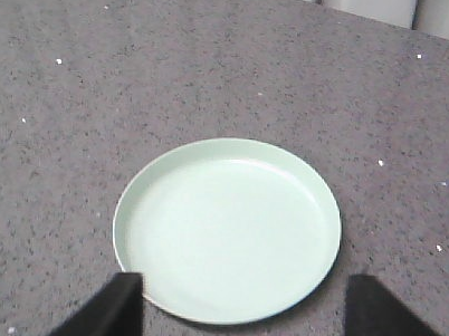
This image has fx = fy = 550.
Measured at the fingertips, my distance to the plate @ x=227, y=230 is 344 mm.
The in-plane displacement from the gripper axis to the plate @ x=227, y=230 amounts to 13 mm left and 141 mm down.
